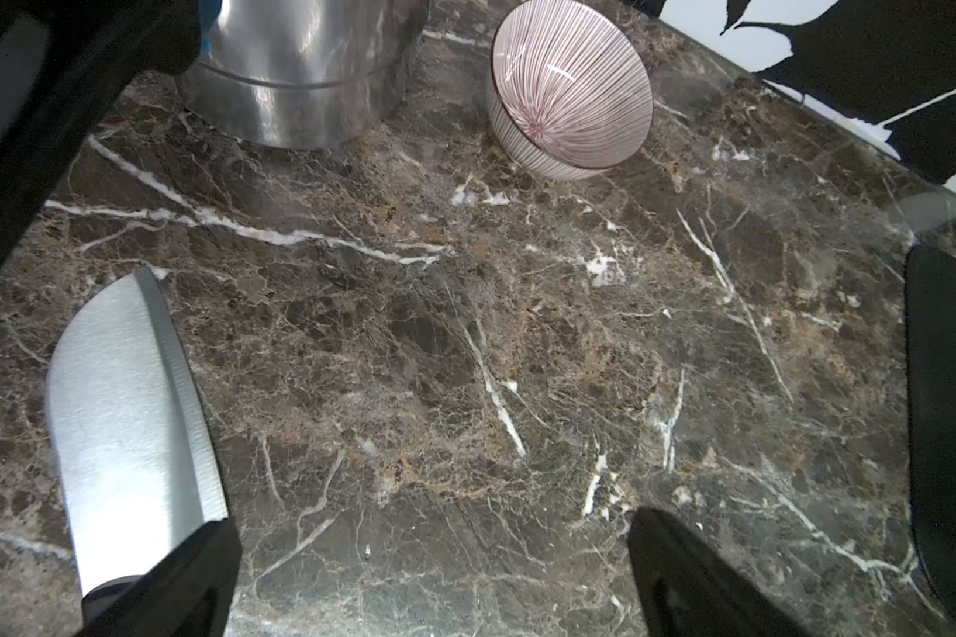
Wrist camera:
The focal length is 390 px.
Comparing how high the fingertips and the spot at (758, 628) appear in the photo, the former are higher.
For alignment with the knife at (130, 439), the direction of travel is left.
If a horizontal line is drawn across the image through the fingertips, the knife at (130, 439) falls above it.
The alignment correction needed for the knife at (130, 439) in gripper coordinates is 15.2cm to the left and 5.7cm down.
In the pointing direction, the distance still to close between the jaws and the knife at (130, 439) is 9.2cm.
